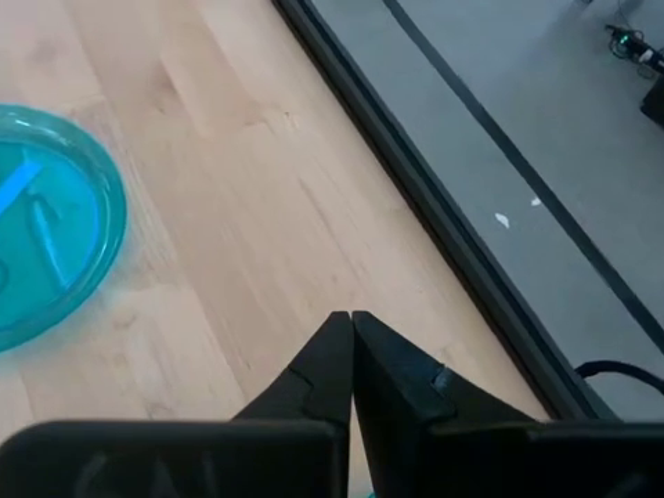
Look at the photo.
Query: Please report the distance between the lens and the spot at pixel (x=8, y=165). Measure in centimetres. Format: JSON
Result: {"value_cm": 25.9}
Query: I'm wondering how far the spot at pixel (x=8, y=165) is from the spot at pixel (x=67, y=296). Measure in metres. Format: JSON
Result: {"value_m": 0.097}
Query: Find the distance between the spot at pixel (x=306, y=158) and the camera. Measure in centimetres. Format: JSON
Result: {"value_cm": 32.0}
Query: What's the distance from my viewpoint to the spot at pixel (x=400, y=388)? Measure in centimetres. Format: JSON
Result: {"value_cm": 6.8}
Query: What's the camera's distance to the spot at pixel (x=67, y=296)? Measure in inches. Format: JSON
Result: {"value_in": 9.1}
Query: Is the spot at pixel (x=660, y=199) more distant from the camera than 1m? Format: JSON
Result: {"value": true}
